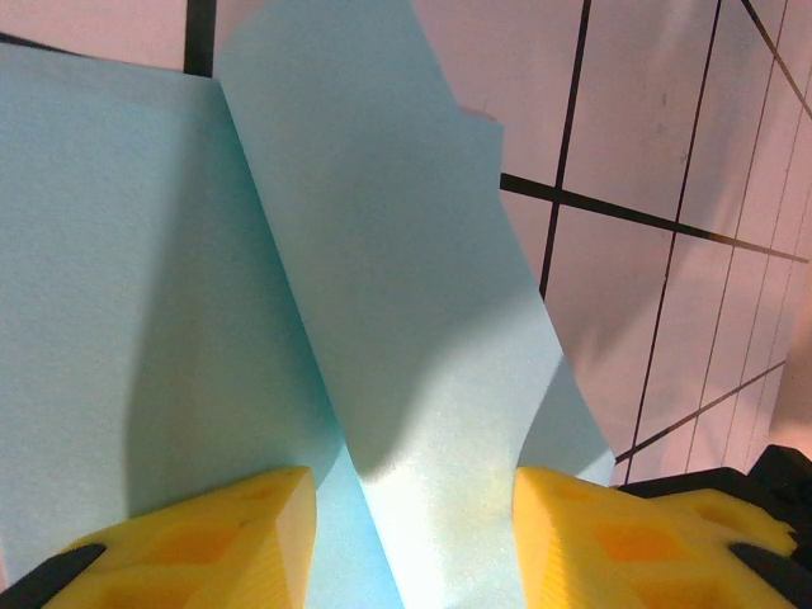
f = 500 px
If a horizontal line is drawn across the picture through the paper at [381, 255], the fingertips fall below it.
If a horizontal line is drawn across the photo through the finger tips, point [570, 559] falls below it.
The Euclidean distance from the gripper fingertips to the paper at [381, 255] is 5 cm.
